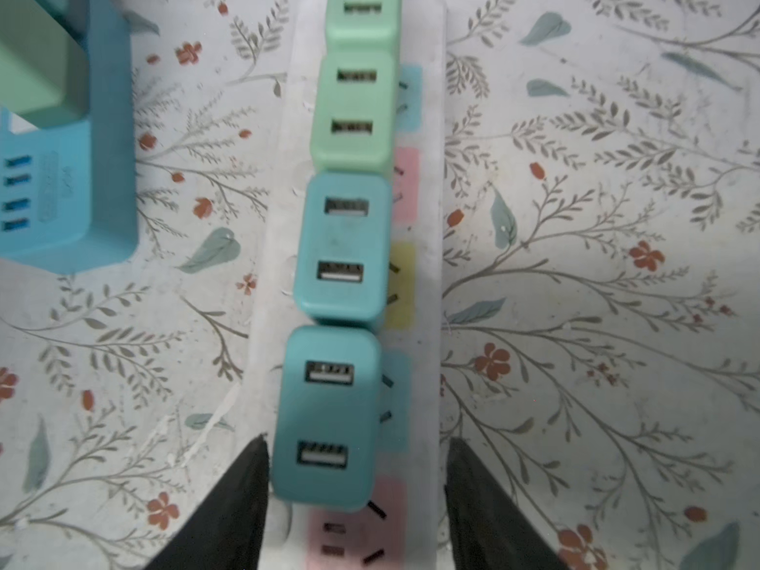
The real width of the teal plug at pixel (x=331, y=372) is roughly 1 inch.
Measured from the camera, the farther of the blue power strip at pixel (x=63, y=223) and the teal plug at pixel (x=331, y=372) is the blue power strip.
